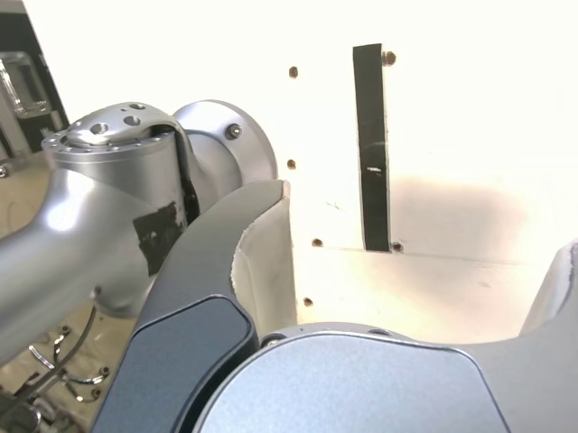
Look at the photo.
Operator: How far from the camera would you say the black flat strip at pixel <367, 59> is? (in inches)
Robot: The depth is 8.7 in.
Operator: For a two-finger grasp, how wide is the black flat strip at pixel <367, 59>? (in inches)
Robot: Looks like 0.7 in.
